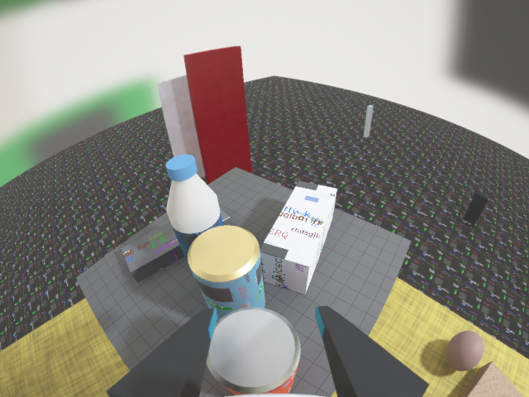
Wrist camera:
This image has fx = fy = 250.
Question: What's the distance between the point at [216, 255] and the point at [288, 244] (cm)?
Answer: 10.7 centimetres

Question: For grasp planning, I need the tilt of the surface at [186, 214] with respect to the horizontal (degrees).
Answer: 65°

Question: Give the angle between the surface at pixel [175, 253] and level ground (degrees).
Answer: 89°

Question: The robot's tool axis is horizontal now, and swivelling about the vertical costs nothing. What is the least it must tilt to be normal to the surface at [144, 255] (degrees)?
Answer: 90°

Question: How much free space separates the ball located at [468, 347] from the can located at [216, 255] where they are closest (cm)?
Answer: 22.8 centimetres

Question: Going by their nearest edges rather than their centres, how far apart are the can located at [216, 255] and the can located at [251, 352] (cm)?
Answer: 2.7 centimetres

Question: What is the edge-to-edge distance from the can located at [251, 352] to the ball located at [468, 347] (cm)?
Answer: 17.9 centimetres

